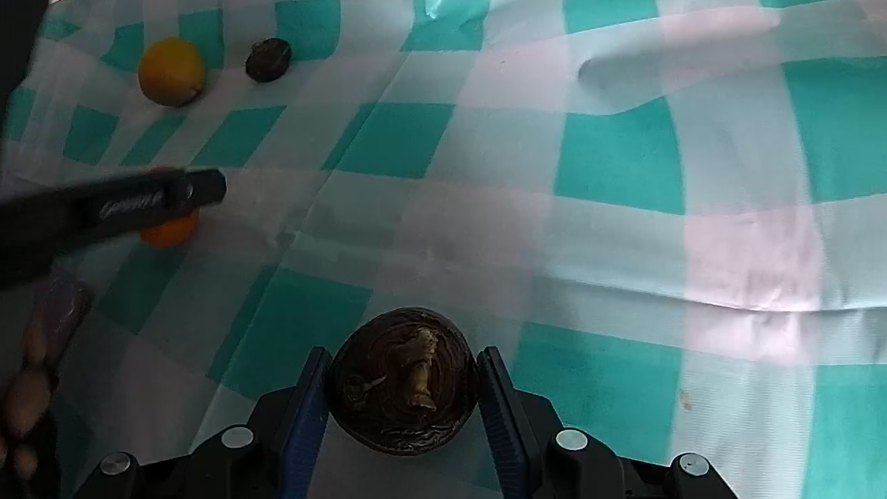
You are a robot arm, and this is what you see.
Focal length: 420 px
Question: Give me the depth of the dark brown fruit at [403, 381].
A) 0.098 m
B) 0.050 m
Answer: A

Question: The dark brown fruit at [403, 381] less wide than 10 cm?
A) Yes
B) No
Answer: A

